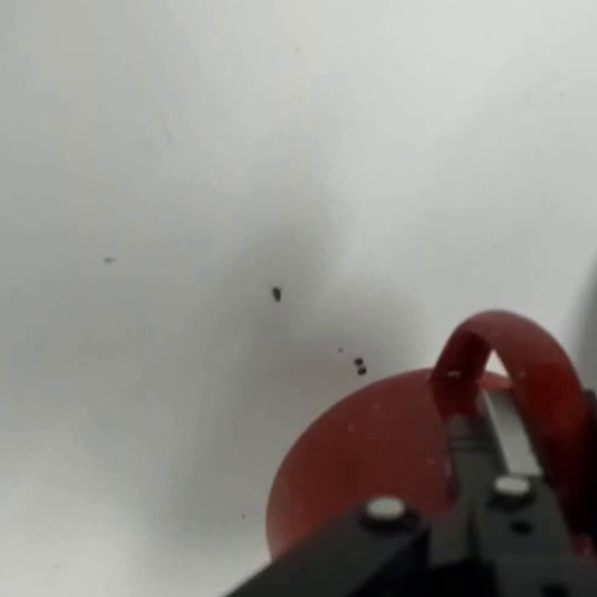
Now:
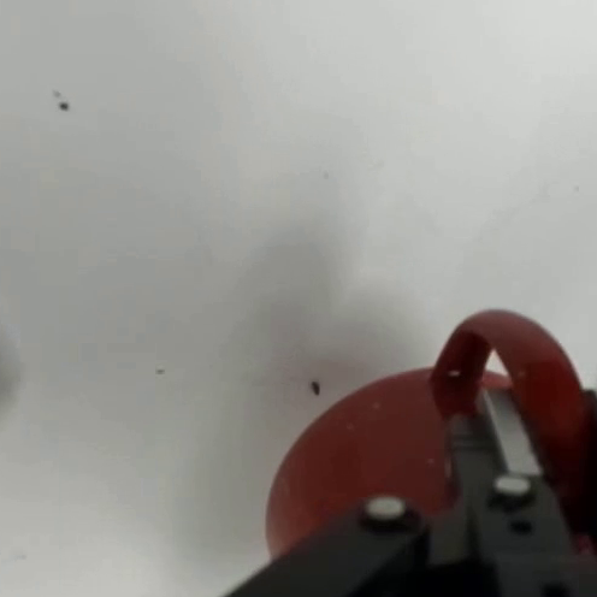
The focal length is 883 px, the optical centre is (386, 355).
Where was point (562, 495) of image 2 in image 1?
on the gripper
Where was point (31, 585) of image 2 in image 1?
out of view
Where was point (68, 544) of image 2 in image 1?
out of view
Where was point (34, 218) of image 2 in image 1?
out of view
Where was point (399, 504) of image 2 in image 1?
on the gripper
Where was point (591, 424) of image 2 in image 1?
on the gripper
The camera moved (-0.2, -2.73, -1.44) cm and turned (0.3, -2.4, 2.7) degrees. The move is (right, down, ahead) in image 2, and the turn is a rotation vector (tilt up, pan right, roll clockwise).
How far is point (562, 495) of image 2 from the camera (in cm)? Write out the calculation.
Match in image 1: it moves with the camera, so can't triangulate
Depth by eye ≈ 15.6 cm
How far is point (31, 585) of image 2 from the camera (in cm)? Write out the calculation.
Match in image 1: out of view, so can't triangulate
Depth by eye ≈ 25.3 cm
